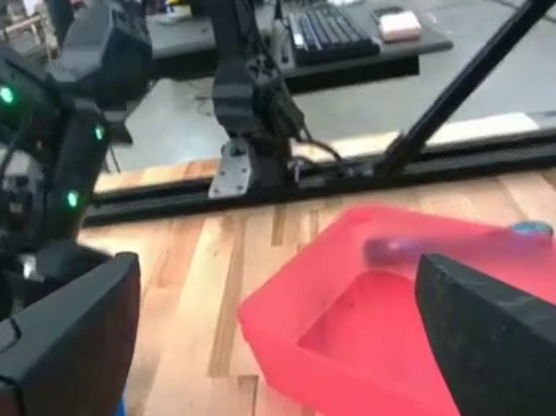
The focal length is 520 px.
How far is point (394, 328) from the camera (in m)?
0.42
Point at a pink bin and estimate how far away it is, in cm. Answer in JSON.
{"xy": [330, 322], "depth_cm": 44.5}
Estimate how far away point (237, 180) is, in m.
0.67
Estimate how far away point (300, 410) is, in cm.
37.0
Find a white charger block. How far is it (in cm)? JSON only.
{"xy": [398, 26], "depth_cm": 104.0}
